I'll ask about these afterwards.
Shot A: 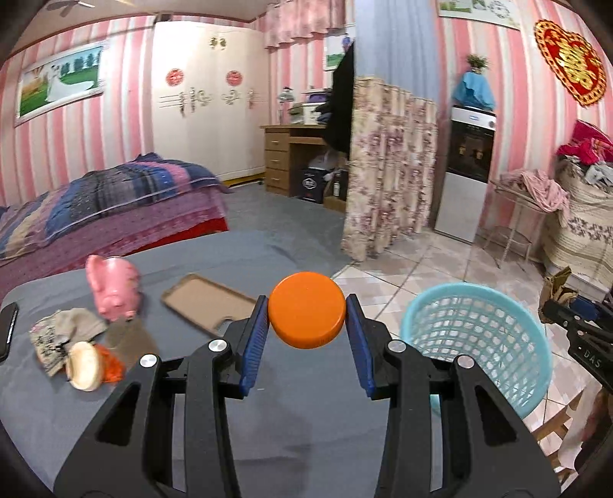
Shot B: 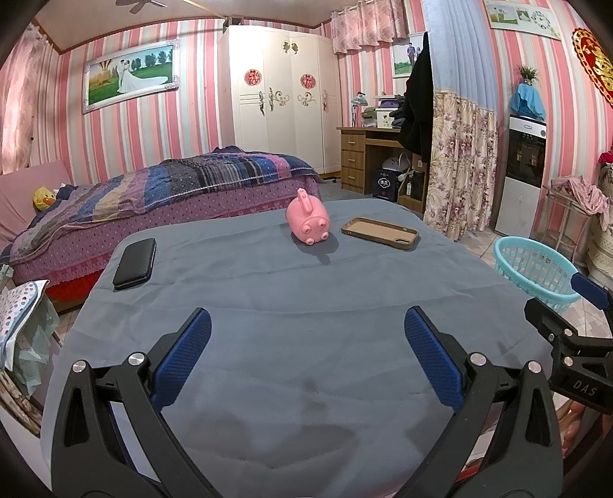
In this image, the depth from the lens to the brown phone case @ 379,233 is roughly 0.46 meters.
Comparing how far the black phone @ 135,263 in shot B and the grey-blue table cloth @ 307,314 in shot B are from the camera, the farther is the black phone.
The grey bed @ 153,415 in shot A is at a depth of 0.04 meters.
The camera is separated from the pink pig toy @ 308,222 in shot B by 0.41 meters.
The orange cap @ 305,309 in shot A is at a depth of 0.10 meters.
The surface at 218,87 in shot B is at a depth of 2.46 meters.
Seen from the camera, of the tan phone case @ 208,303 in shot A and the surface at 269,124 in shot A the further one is the surface at 269,124 in shot A.
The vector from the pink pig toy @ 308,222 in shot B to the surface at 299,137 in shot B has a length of 2.72 meters.
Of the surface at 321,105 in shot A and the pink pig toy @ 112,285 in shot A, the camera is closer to the pink pig toy @ 112,285 in shot A.
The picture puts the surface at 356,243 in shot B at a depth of 0.43 meters.
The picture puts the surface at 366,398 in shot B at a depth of 0.17 meters.
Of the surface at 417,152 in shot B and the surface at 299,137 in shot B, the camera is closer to the surface at 417,152 in shot B.
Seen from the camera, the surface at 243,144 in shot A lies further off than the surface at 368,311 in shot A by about 1.73 meters.
